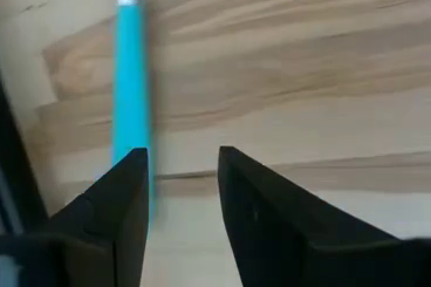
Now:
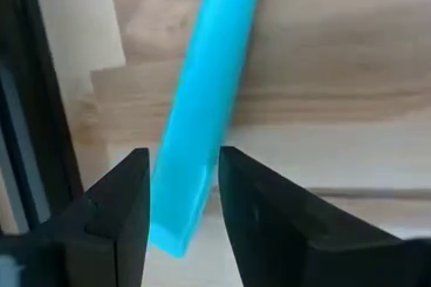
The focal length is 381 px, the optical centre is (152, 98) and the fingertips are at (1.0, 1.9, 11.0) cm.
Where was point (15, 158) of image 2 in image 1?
out of view
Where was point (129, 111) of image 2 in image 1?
[64, 133]
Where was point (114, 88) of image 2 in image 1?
[52, 118]
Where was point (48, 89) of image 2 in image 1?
[6, 122]
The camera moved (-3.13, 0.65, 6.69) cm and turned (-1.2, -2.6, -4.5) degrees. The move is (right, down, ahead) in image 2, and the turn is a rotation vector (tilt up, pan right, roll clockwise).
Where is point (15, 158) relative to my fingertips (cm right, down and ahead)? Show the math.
Match in image 1: out of view, so can't triangulate
Depth by eye ~ 15.0 cm
Right of the camera = (x - centre x) * depth / focal length = (15 - 152) * 15.0 / 381 = -5.4 cm
Down from the camera = (y - centre y) * depth / focal length = (158 - 98) * 15.0 / 381 = 2.4 cm
Offset = (right, down, depth) - fingertips = (-5.4, 2.4, 15.0) - (1.0, 1.9, 11.0) = (-6.4, 0.5, 4.0) cm
Would the fingertips close on that exact spot? no
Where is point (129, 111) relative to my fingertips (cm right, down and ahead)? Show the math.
Match in image 1: (64, 133)
Lens distortion: small
Corrected for the turn = (64, 133) rotated by (1.2, 2.6, 4.5) degrees = (80, 118)
Parallax in x = 80 - 129 = -49 px
Pixels from centre = 80 - 152 = -72 px
Depth = (focal length * move right - pixels from centre * move ahead) / parallax = (381 * (-3.13) - (-72) * 6.69) / (-49) = (-1192.53 - (-481.68)) / (-49) = -710.85 / (-49) = 14.5 cm
Right of the camera = (x - centre x) * depth / focal length = (129 - 152) * 14.5 / 381 = -0.9 cm
Down from the camera = (y - centre y) * depth / focal length = (111 - 98) * 14.5 / 381 = 0.5 cm
Offset = (right, down, depth) - fingertips = (-0.9, 0.5, 14.5) - (1.0, 1.9, 11.0) = (-1.9, -1.4, 3.5) cm
Would the fingertips close on that exact spot? no
